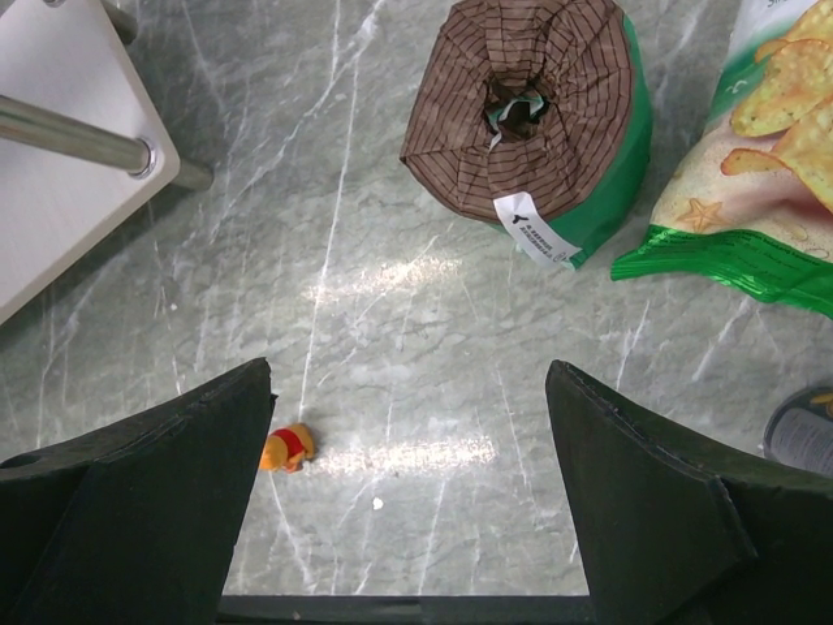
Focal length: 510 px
approach-axis distance from the gripper tips to the chips bag at (742, 218) ... 11.3 cm
sideways alignment to the small white tag at (518, 215) ... right: 4.9 cm
side shift to align with the chips bag at (742, 218) ... right: 15.9 cm
approach-axis distance from the gripper tips to the small white tag at (518, 215) ... 11.1 cm
